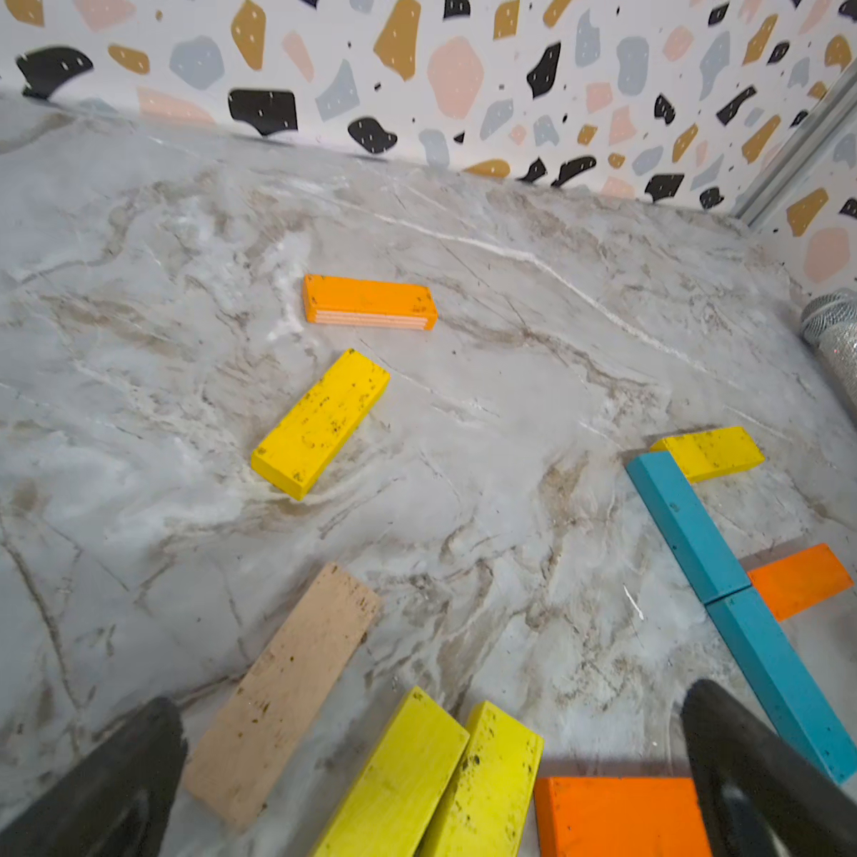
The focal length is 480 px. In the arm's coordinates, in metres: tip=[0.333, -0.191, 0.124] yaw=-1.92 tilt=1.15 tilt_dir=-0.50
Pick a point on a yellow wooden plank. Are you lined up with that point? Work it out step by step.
Yellow wooden plank: at (377, 825)
Spot straight below the gripper: (321, 777)
Gap right in the picture ≈ 0.019 m
Gap up in the picture ≈ -0.013 m
Picture right, in the arm's axes = (cos(yaw), sin(yaw)) = (cos(-1.92), sin(-1.92)) = (-0.342, -0.940)
Picture up, in the arm's axes = (-sin(yaw), cos(yaw)) = (0.940, -0.342)
Move = gap right × picture right + gap up × picture up = 0.019 × (-0.342, -0.940) + (-0.013) × (0.940, -0.342) = (-0.019, -0.013) m
New position = tip + move = (0.333, -0.191) + (-0.019, -0.013) = (0.314, -0.204) m
Length of the move = √((-0.019)² + (-0.013)²) = 0.023 m
Lined up (within 0.02 m)? 0.023 ≥ 0.02, so no
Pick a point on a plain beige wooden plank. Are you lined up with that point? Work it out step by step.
Plain beige wooden plank: at (244, 751)
Spot straight below the gripper: (321, 777)
Gap right in the picture ≈ -0.030 m
Gap up in the picture ≈ 0.005 m
Picture right, in the arm's axes = (cos(yaw), sin(yaw)) = (cos(-1.92), sin(-1.92)) = (-0.342, -0.940)
Picture up, in the arm's axes = (-sin(yaw), cos(yaw)) = (0.940, -0.342)
Move = gap right × picture right + gap up × picture up = -0.030 × (-0.342, -0.940) + 0.005 × (0.940, -0.342) = (0.015, 0.026) m
New position = tip + move = (0.333, -0.191) + (0.015, 0.026) = (0.348, -0.165) m
Length of the move = √(0.015² + 0.026²) = 0.030 m
Lined up (within 0.02 m)? 0.030 ≥ 0.02, so no
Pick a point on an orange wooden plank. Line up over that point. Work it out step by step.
Orange wooden plank: at (805, 578)
Spot straight below the gripper: (321, 777)
Gap right in the picture ≈ 0.285 m
Gap up in the picture ≈ 0.103 m
Picture right, in the arm's axes = (cos(yaw), sin(yaw)) = (cos(-1.92), sin(-1.92)) = (-0.342, -0.940)
Picture up, in the arm's axes = (-sin(yaw), cos(yaw)) = (0.940, -0.342)
Move = gap right × picture right + gap up × picture up = 0.285 × (-0.342, -0.940) + 0.103 × (0.940, -0.342) = (-0.001, -0.303) m
New position = tip + move = (0.333, -0.191) + (-0.001, -0.303) = (0.332, -0.494) m
Length of the move = √((-0.001)² + (-0.303)²) = 0.303 m
Lined up to begin with (within 0.02 m)? 0.303 ≥ 0.02, so no
